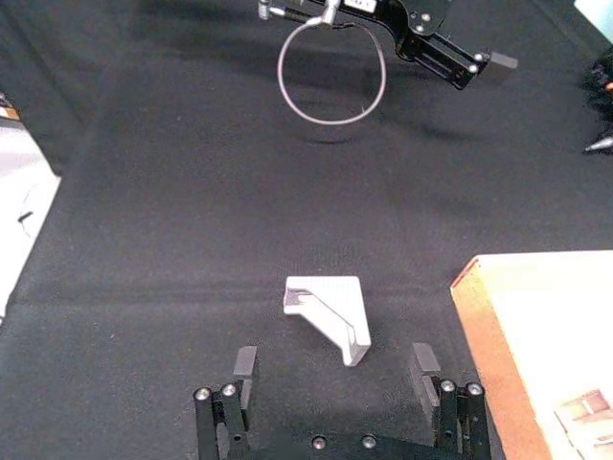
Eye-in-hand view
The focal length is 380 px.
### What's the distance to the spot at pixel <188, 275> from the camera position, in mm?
Close to 236 mm.

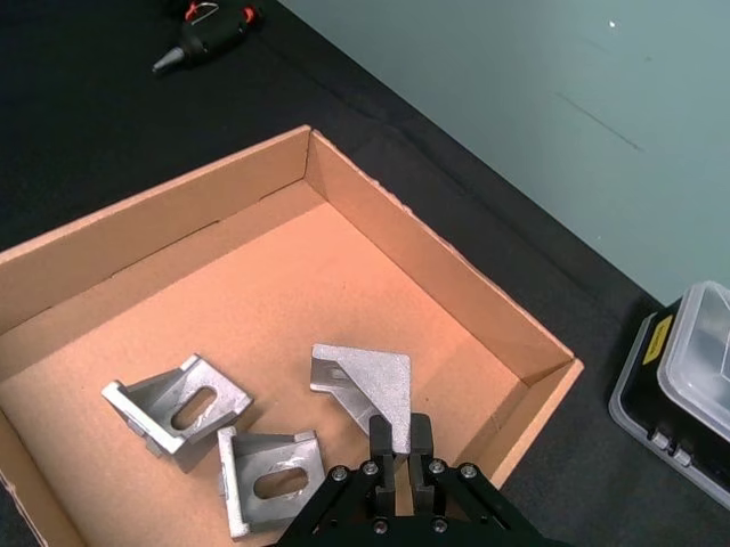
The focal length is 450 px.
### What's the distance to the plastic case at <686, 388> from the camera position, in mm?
Close to 211 mm.

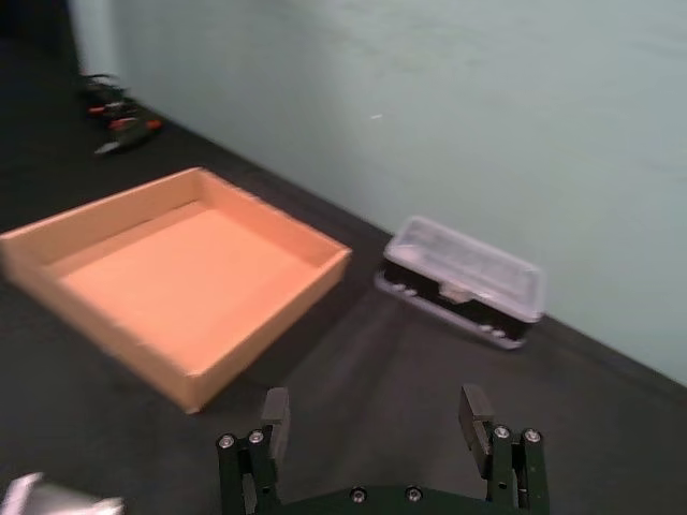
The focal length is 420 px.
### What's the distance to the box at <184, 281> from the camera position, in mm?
Close to 380 mm.

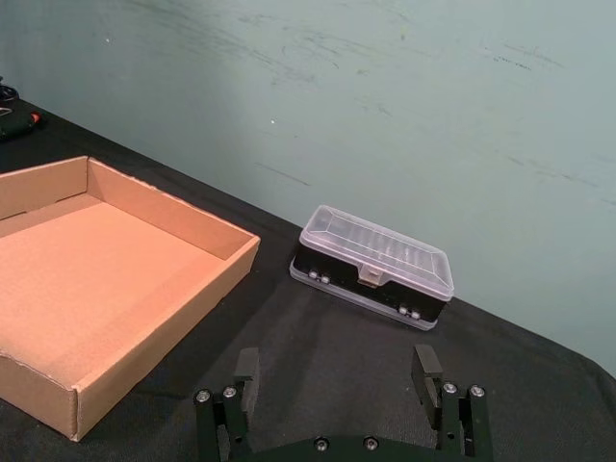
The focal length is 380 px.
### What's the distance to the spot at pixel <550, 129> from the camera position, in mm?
Close to 578 mm.

